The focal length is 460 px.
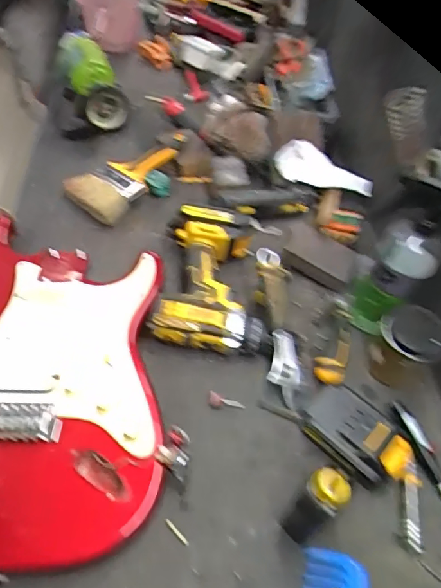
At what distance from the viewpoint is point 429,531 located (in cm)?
48.2

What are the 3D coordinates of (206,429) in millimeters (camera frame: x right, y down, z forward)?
(-17, 158, 531)

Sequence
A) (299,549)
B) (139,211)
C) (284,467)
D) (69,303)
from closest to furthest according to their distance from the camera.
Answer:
(299,549) → (284,467) → (69,303) → (139,211)

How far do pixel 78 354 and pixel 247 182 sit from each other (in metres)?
0.39

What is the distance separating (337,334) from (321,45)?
662mm

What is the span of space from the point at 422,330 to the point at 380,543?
0.24m

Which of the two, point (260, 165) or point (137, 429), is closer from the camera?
point (137, 429)

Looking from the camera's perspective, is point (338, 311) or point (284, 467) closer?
point (284, 467)

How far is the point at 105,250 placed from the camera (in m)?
0.74

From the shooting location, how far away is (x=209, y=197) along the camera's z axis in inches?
28.47

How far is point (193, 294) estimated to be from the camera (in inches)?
23.53

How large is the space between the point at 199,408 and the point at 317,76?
752 millimetres

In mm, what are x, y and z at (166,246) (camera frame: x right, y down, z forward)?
(-87, -77, 727)

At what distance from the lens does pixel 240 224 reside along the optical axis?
2.188 feet

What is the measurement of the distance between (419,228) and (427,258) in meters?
0.04

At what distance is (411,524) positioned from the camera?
47.1cm

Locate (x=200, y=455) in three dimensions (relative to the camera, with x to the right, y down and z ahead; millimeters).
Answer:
(-22, 183, 515)

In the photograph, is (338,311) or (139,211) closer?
(338,311)

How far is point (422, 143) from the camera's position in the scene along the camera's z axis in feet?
1.67

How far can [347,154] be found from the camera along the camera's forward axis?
877mm

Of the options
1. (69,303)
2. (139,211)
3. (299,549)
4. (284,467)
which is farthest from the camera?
(139,211)

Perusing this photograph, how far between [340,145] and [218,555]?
2.473ft

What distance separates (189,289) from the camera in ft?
1.99
